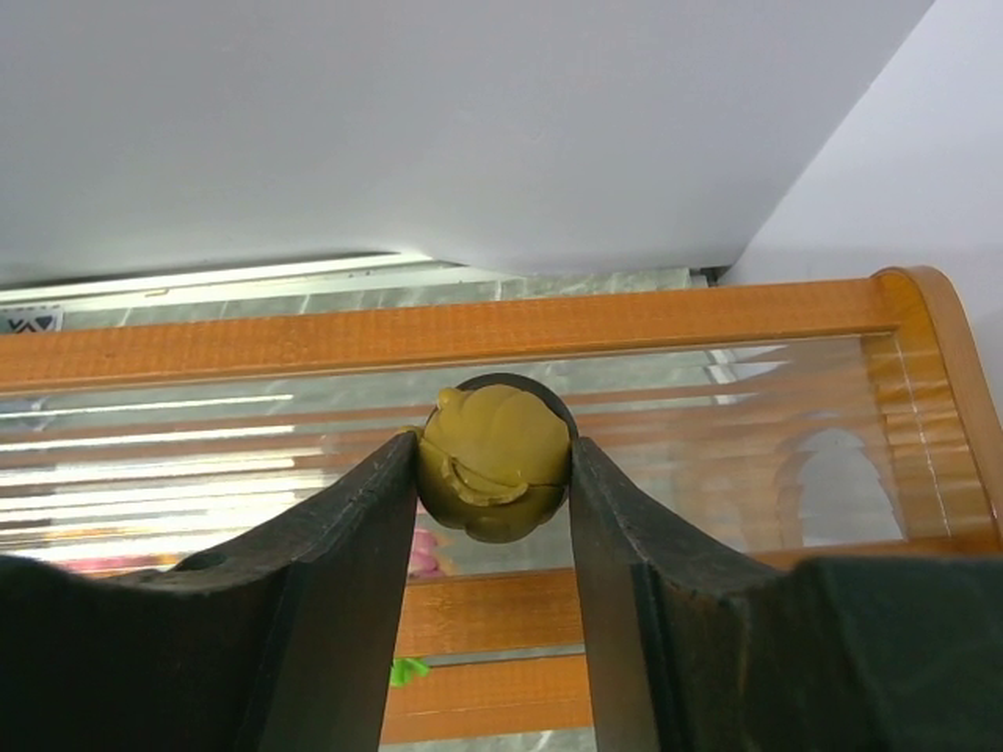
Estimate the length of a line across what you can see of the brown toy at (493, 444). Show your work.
True span ≈ 3.3 cm
Edges: (493, 384), (493, 541)
Apparent span = 541 - 384 = 157 px
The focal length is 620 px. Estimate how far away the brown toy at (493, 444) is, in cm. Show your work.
Depth = focal length * true span / apparent span = 620 * 3.3 / 157 = 13.0 cm
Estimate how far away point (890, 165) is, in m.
0.329
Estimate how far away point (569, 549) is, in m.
0.181
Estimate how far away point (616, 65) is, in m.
0.336
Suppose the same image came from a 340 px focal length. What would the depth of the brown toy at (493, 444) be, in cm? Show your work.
Depth = focal length * true span / apparent span = 340 * 3.3 / 157 = 7.1 cm
